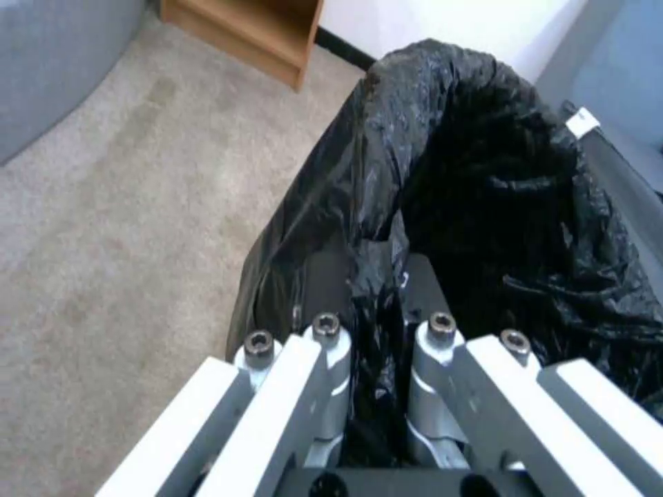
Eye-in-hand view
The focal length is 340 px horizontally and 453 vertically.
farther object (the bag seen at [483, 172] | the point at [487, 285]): The point at [487, 285]
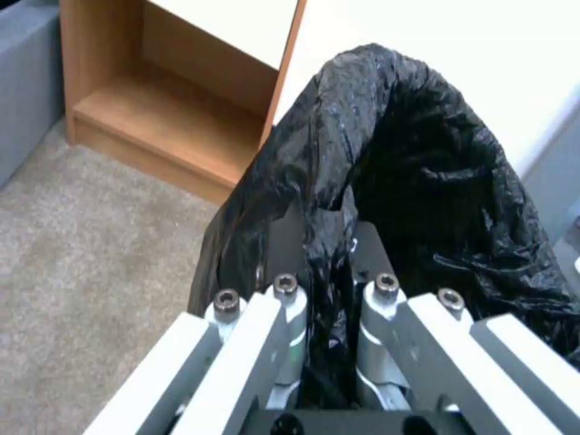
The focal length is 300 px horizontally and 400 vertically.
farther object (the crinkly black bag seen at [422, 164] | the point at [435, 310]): The crinkly black bag seen at [422, 164]
